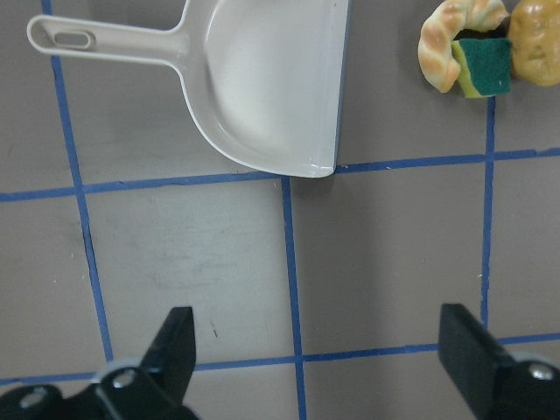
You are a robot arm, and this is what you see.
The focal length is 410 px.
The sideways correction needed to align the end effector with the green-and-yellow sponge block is 18.9 cm to the right.
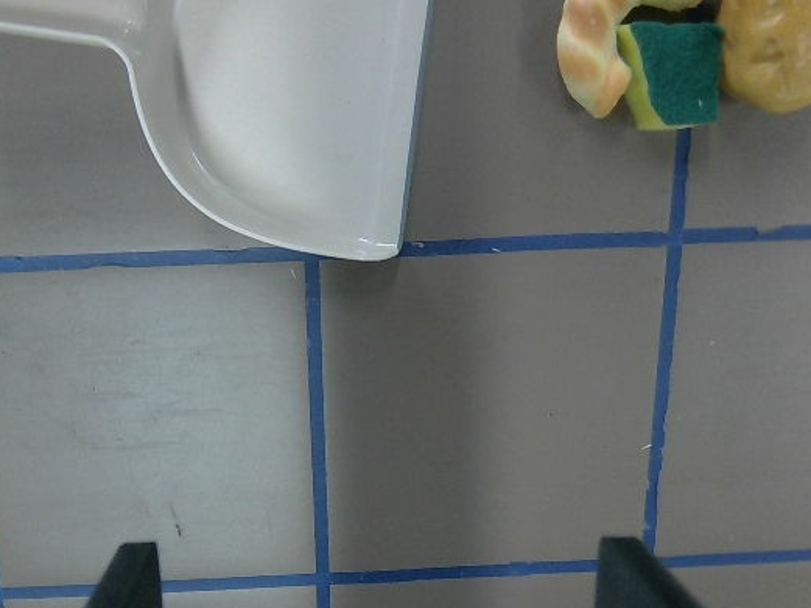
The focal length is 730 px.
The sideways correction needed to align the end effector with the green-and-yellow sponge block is 18.6 cm to the right.
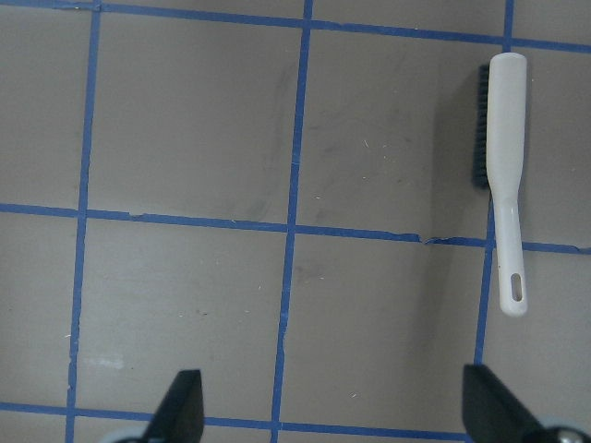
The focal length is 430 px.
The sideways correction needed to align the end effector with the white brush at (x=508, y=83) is 20.6 cm to the right.
